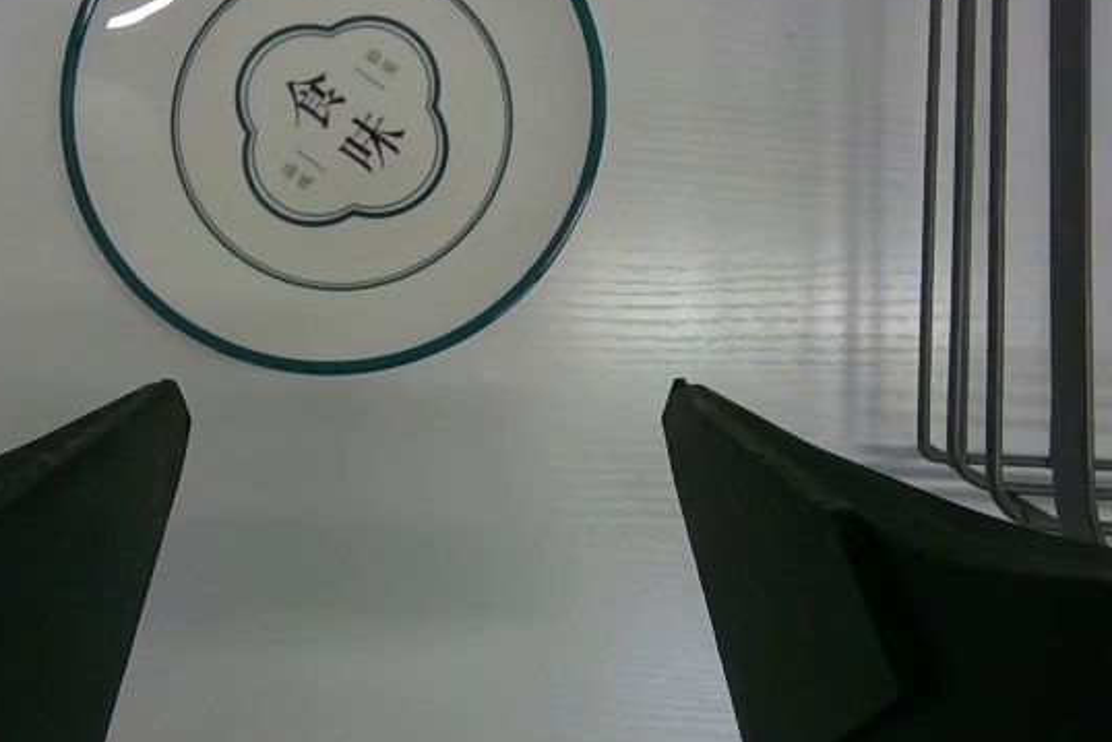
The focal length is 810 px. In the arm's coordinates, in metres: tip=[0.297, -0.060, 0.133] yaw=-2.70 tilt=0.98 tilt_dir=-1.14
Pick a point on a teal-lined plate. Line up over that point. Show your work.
Teal-lined plate: at (333, 104)
Where the gripper would land: (435, 396)
Offset right in the image ≈ -0.034 m
Offset up in the image ≈ 0.101 m
Image right, in the arm's axes = (cos(yaw), sin(yaw)) = (cos(-2.70), sin(-2.70)) = (-0.904, -0.427)
Image up, in the arm's axes = (-sin(yaw), cos(yaw)) = (0.427, -0.904)
Move = offset right * image right + offset up * image up = -0.034 * (-0.904, -0.427) + 0.101 * (0.427, -0.904) = (0.074, -0.077) m
Goal = tip + move = (0.297, -0.060) + (0.074, -0.077) = (0.371, -0.137) m
Distance to move = sqrt(0.074^2 + (-0.077)^2) = 0.107 m
Lined up already (within 0.02 m)? 0.107 >= 0.02, so no
